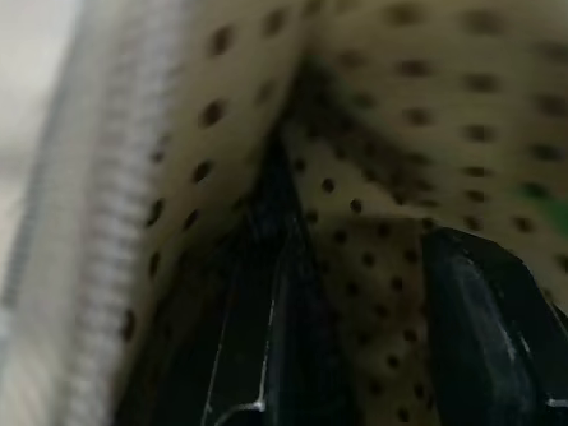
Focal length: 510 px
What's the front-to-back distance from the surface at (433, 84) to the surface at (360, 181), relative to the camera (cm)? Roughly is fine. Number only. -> 3
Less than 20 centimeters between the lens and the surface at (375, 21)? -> yes
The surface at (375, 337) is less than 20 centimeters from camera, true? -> yes
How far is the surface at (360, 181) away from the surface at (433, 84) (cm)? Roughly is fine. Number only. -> 3
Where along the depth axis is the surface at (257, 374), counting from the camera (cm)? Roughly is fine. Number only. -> 6
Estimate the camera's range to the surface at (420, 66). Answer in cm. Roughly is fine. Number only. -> 7
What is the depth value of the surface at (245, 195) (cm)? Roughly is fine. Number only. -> 9
